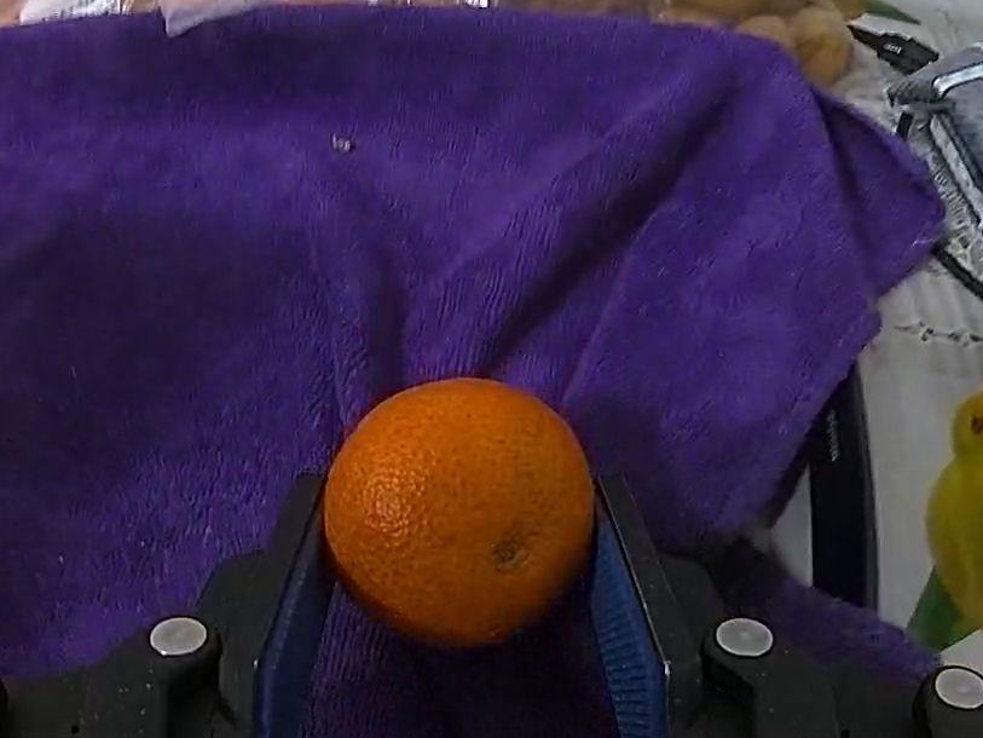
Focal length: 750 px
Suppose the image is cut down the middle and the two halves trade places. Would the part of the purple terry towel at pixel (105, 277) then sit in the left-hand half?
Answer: no
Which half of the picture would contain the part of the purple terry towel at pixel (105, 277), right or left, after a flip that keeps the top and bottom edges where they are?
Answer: right
